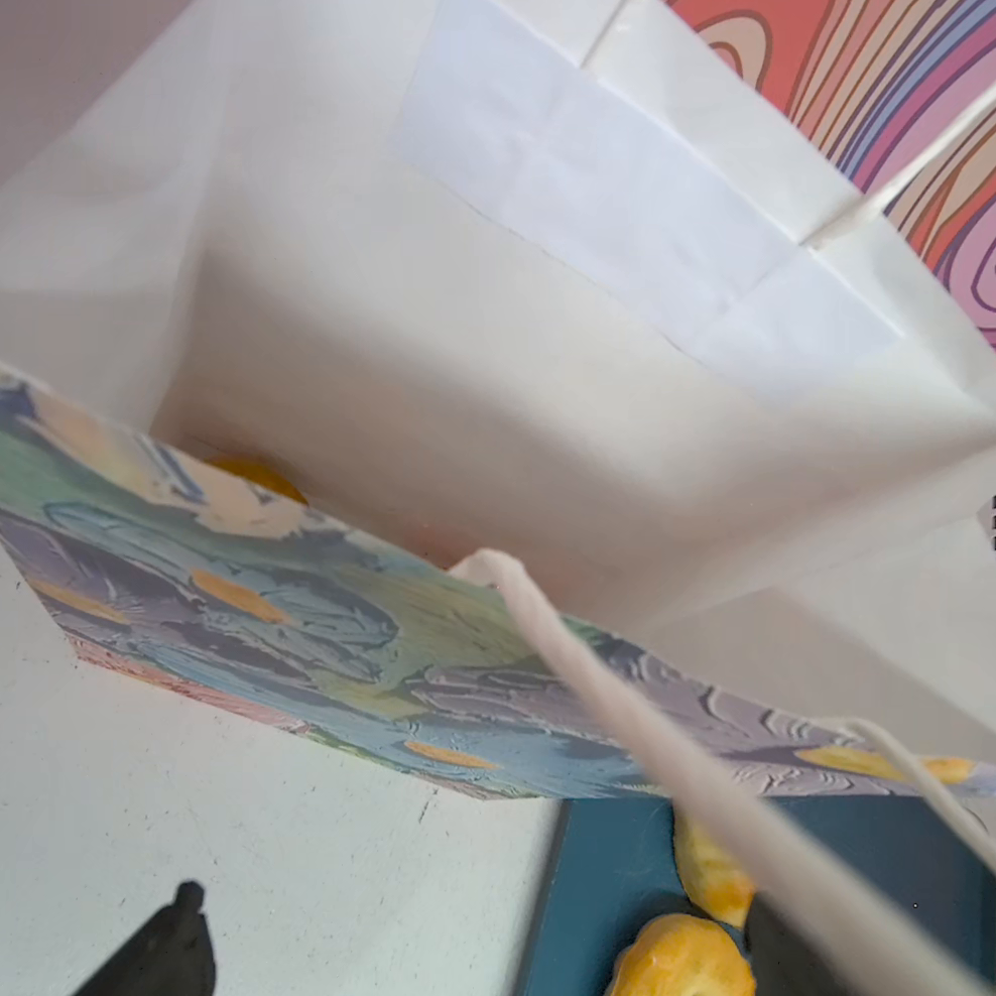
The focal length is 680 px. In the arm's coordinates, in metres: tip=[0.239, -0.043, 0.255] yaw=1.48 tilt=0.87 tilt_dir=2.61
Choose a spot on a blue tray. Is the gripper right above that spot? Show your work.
Blue tray: pixel (612, 879)
Going straight down, the gripper lands at: (226, 836)
Error right in the image ≈ 0.207 m
Error up in the image ≈ -0.027 m
Image right, in the arm's axes = (cos(yaw), sin(yaw)) = (cos(1.48), sin(1.48)) = (0.091, 0.996)
Image up, in the arm's axes = (-sin(yaw), cos(yaw)) = (-0.996, 0.091)
Move = error right * image right + error up * image up = 0.207 * (0.091, 0.996) + (-0.027) * (-0.996, 0.091) = (0.046, 0.204) m
Target = tip + move = (0.239, -0.043) + (0.046, 0.204) = (0.285, 0.161) m
Length of the move = sqrt(0.046^2 + 0.204^2) = 0.209 m
Lined up (within 0.02 m)? 0.209 >= 0.02, so no
